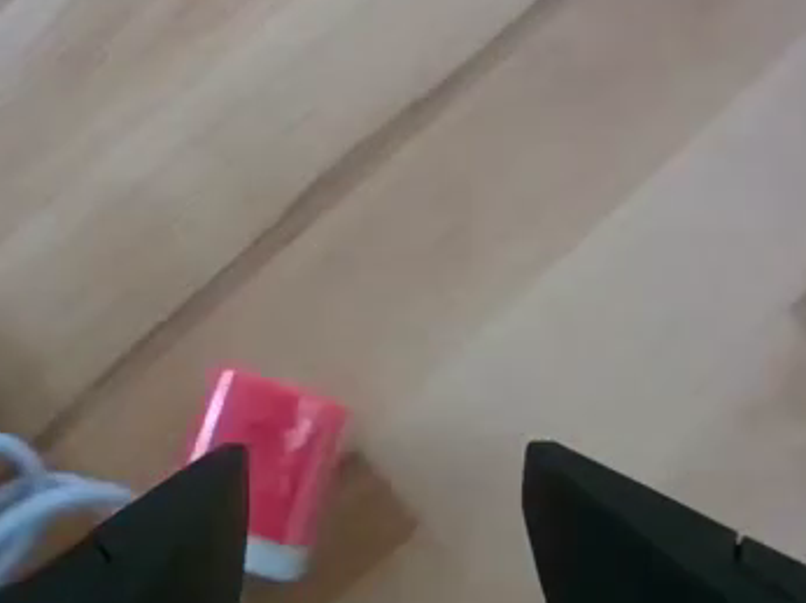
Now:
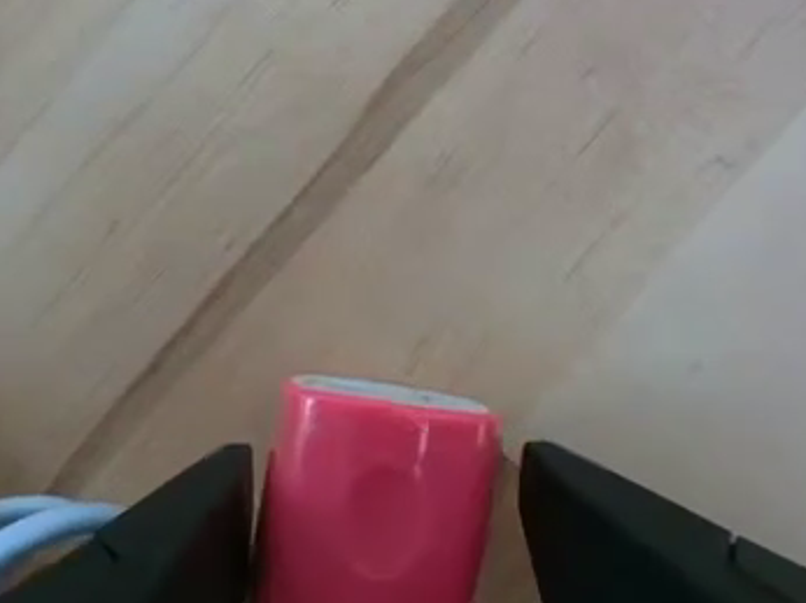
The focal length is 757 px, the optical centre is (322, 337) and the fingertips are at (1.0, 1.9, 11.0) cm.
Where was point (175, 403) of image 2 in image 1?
[146, 382]
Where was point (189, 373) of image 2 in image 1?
[157, 363]
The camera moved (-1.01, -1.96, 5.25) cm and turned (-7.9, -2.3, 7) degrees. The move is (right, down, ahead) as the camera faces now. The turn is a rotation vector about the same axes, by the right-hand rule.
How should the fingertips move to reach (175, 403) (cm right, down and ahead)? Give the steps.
Match in image 1: (146, 382)
Lens distortion: small
Corrected for the turn = (146, 382) rotated by (7.9, 2.3, -7) degrees = (178, 297)
Disparity in y = 297 − 403 = -106 px
Pixels from centre = 297 − 337 = -40 px
Depth = (focal length × move down − pixels from centre × move ahead) ÷ disparity = (757 × (-1.96) − (-40) × 5.25) ÷ (-106) = (-1483.72 − (-210)) ÷ (-106) = -1273.72 ÷ (-106) = 12.0 cm
Right of the camera = (x − centre x) × depth ÷ focal length = (175 − 322) × 12.0 ÷ 757 = -2.3 cm
Down from the camera = (y − centre y) × depth ÷ focal length = (403 − 337) × 12.0 ÷ 757 = 1.0 cm
Offset = (right, down, depth) − fingertips = (-2.3, 1.0, 12.0) − (1.0, 1.9, 11.0) = (-3.3, -0.9, 1.0) cm
Between the fingers? maybe
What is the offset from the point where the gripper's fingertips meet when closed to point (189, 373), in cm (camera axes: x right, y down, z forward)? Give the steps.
Match in image 1: (157, 363)
Lens distortion: small
Corrected for the turn = (157, 363) rotated by (7.9, 2.3, -7) degrees = (186, 277)
Disparity in y = 277 − 373 = -96 px
Pixels from centre = 277 − 337 = -60 px
Depth = (focal length × move down − pixels from centre × move ahead) ÷ disparity = (757 × (-1.96) − (-60) × 5.25) ÷ (-96) = (-1483.72 − (-315)) ÷ (-96) = -1168.72 ÷ (-96) = 12.2 cm
Right of the camera = (x − centre x) × depth ÷ focal length = (189 − 322) × 12.2 ÷ 757 = -2.1 cm
Down from the camera = (y − centre y) × depth ÷ focal length = (373 − 337) × 12.2 ÷ 757 = 0.6 cm
Offset = (right, down, depth) − fingertips = (-2.1, 0.6, 12.2) − (1.0, 1.9, 11.0) = (-3.1, -1.3, 1.2) cm
Between the fingers? no
